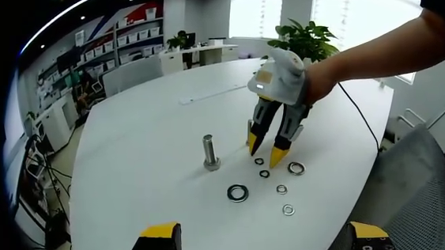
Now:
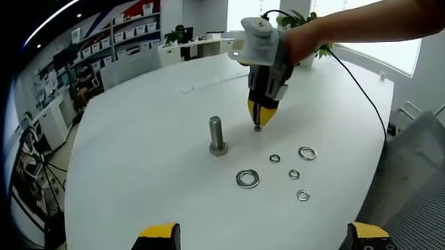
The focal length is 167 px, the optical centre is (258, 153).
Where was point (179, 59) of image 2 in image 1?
[181, 66]
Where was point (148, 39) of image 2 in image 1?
[151, 44]
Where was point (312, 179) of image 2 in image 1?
[299, 194]
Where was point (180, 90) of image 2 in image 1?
[179, 101]
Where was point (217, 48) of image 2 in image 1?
[219, 55]
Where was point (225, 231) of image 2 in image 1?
[215, 240]
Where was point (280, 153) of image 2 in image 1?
[270, 168]
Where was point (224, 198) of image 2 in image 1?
[216, 210]
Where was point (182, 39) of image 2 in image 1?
[185, 45]
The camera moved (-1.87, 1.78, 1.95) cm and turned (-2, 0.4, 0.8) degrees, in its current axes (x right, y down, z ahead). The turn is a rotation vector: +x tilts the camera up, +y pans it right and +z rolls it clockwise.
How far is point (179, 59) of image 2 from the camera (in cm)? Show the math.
Same point in image 1: (181, 66)
Lens distortion: too large to triangulate
Depth by eye ≈ 210.8 cm
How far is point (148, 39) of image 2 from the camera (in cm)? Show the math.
Same point in image 1: (151, 44)
Lens distortion: too large to triangulate
Depth by eye ≈ 261.4 cm
